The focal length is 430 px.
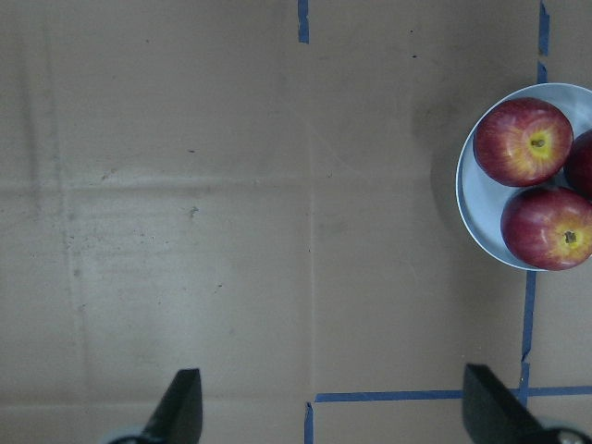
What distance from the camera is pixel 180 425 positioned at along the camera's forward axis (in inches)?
4.77

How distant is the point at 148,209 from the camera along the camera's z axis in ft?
1.44

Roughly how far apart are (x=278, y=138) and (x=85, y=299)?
264 mm

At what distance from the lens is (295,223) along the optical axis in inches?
17.38

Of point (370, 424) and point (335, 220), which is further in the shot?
point (370, 424)

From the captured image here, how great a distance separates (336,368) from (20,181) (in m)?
0.38

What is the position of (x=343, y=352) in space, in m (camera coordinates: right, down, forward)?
(0.045, 0.145, 0.462)

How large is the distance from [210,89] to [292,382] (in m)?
0.32

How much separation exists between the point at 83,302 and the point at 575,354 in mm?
534

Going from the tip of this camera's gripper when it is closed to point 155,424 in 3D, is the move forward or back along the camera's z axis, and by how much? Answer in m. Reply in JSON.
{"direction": "back", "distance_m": 0.048}

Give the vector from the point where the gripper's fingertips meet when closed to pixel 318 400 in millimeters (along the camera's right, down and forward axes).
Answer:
(8, 140, 310)

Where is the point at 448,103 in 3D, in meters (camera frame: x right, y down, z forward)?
(0.146, -0.116, 0.426)

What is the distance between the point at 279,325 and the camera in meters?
0.46

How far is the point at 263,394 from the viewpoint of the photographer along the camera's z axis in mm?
468

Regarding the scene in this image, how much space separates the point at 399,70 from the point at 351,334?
0.905 ft

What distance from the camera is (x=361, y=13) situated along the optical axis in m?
0.41

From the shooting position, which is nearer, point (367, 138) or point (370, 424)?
point (367, 138)

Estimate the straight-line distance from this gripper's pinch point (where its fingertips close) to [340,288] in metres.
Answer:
0.29

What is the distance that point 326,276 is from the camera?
45.0 centimetres

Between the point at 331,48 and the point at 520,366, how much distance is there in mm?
393

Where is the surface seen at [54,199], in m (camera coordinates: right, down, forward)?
(-0.252, -0.020, 0.435)

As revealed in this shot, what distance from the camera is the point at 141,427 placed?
1.547 ft

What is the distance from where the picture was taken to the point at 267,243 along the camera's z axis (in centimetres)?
44.4

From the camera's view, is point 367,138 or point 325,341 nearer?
point 367,138

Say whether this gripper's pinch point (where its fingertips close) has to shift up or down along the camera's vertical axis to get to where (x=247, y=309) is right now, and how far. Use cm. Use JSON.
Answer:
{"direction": "down", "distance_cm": 3.6}
